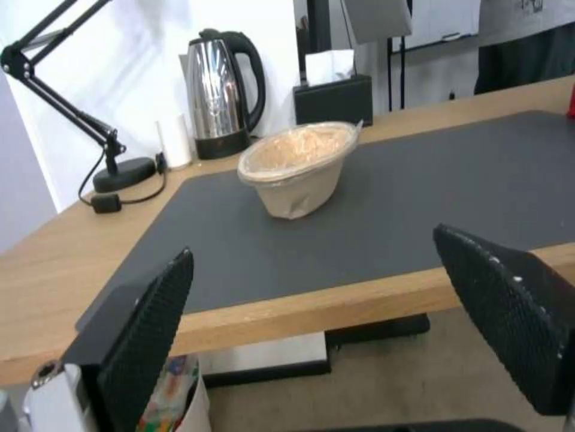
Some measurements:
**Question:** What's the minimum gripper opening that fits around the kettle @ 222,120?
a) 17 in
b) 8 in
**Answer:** b

